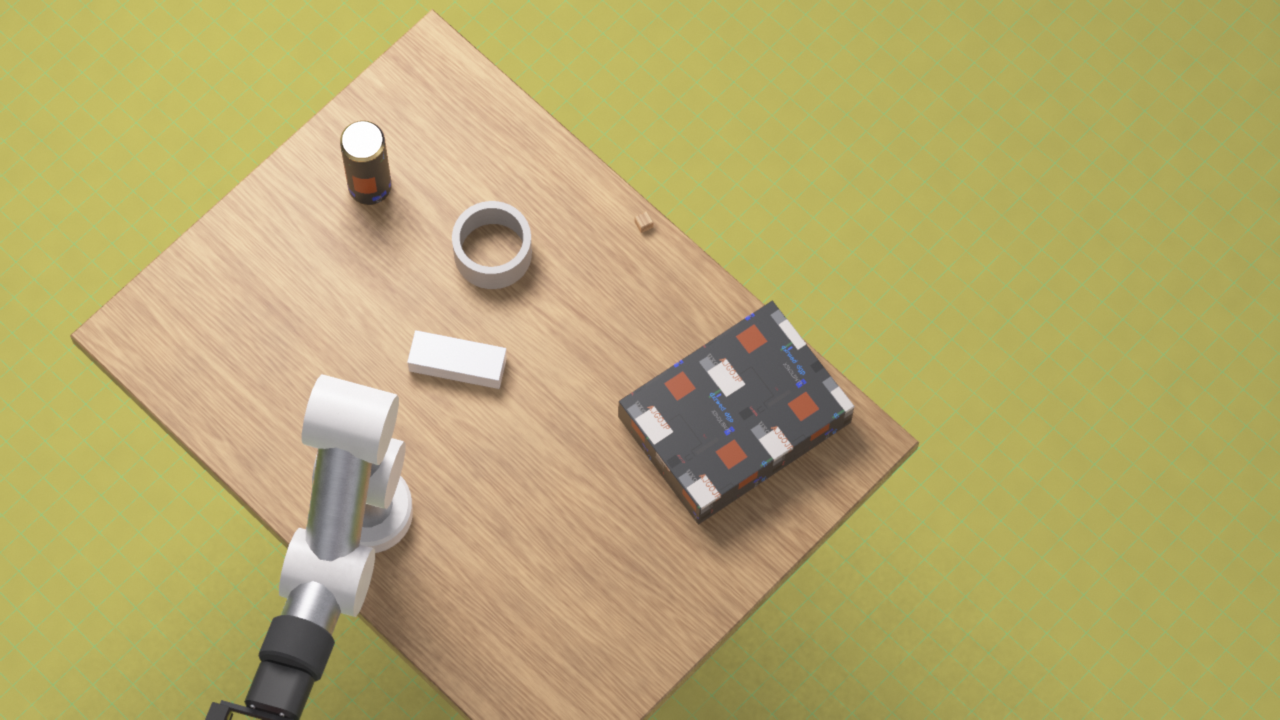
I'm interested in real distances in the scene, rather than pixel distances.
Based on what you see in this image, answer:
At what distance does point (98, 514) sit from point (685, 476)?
4.047ft

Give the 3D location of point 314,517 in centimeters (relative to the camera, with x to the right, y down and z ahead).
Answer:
(-35.1, 17.0, 360.2)

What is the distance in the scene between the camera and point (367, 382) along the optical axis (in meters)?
3.93

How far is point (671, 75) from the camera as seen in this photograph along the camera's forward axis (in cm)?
500.6

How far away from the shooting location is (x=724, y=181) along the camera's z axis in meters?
4.94

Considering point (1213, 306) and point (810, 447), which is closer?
point (810, 447)

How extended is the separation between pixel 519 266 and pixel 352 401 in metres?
0.45

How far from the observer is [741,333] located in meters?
3.90

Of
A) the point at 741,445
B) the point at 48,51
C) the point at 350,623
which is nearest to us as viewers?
the point at 741,445

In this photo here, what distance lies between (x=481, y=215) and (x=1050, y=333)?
1.19 m

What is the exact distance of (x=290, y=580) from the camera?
3.61 meters

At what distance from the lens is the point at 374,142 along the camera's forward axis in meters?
3.90

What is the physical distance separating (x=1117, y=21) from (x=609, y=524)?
156.0cm

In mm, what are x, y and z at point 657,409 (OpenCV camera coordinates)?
(20, 57, 3864)

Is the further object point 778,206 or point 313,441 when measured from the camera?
point 778,206

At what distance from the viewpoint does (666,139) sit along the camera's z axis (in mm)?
4968

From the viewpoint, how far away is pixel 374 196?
3.99 meters
